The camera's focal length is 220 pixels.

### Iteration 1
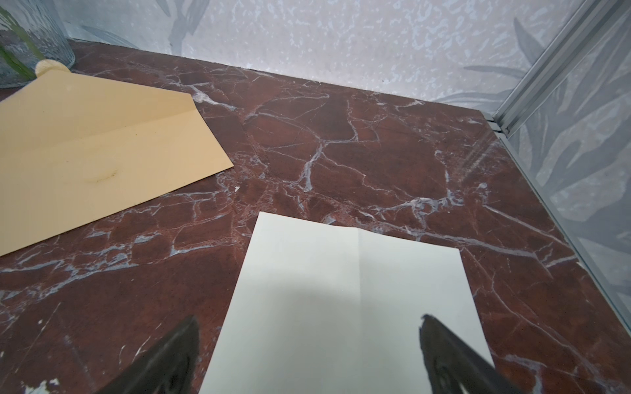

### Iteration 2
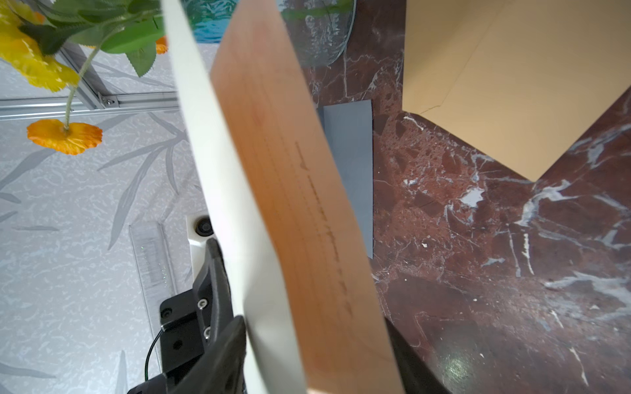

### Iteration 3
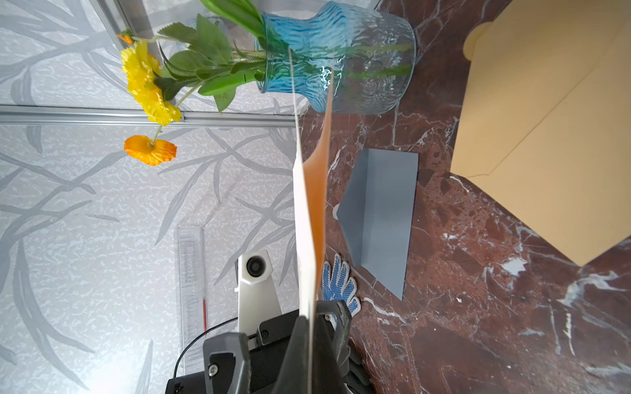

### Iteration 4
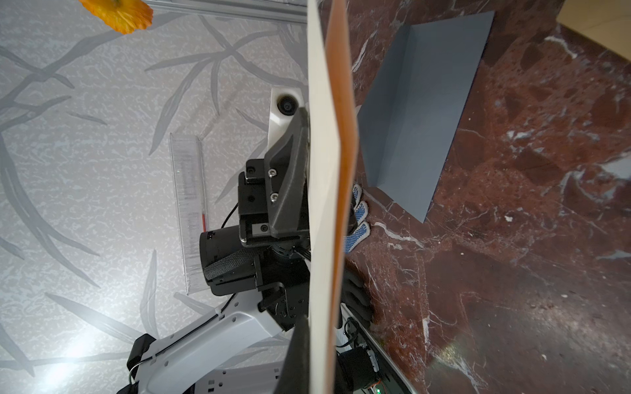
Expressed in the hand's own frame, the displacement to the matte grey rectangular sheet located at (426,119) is 5.9 inches right, 1.8 inches up and 9.3 inches forward.
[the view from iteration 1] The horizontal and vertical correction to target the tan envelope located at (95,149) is 8.7 inches left and 1.1 inches up.
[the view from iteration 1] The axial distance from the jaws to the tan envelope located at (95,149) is 6.3 inches.
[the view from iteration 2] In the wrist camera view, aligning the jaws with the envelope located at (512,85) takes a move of 5.9 inches right and 3.3 inches up.
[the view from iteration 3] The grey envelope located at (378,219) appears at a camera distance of 15.5 inches.
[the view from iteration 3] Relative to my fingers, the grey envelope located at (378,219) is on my right.
